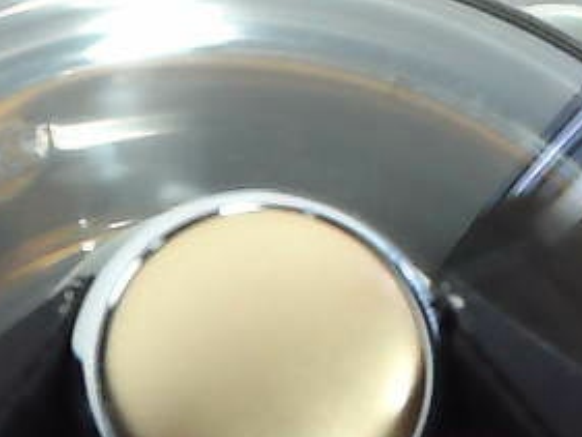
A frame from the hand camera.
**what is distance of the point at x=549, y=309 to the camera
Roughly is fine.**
About 18 cm

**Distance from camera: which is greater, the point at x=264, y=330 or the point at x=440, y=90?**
The point at x=440, y=90

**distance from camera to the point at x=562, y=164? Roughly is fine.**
About 18 cm

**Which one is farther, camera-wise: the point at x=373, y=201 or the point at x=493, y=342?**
The point at x=373, y=201

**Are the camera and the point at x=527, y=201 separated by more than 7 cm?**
Yes

